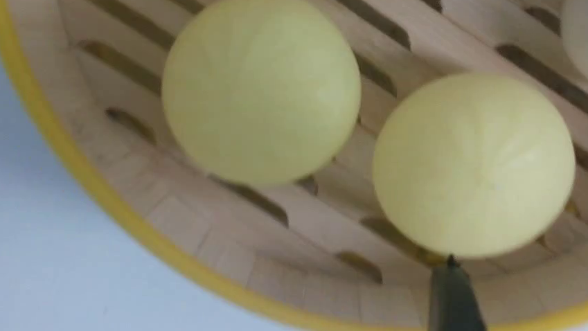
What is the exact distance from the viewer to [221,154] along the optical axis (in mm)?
175

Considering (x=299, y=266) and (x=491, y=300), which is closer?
(x=491, y=300)

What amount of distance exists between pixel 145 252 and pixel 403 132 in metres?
0.12

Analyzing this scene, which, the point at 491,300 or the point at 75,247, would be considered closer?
the point at 491,300

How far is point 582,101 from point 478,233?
5.5 cm

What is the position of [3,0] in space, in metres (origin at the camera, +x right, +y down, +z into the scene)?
(-0.072, -0.041, 0.159)

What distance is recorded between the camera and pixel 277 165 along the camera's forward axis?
0.17 meters

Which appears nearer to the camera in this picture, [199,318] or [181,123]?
[181,123]

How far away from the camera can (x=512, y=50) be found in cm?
18.7

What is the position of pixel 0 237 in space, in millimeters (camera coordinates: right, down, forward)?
(-114, 28, 249)

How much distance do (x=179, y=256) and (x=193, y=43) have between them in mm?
59

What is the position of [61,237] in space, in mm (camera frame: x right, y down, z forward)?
(-90, 28, 246)

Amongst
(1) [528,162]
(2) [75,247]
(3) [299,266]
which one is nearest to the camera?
(1) [528,162]

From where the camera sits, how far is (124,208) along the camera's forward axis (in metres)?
0.17

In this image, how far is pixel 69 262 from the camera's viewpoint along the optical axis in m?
0.25

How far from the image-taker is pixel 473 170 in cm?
16.3

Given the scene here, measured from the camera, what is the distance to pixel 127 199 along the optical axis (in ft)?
0.57

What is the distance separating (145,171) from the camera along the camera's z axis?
0.20 metres

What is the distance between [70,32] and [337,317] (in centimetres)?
11.9

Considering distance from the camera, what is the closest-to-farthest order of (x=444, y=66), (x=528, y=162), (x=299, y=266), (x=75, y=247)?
1. (x=528, y=162)
2. (x=444, y=66)
3. (x=299, y=266)
4. (x=75, y=247)

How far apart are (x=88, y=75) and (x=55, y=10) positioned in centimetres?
2.1

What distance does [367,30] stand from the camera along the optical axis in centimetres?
18.9

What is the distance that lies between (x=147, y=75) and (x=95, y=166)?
4.1cm
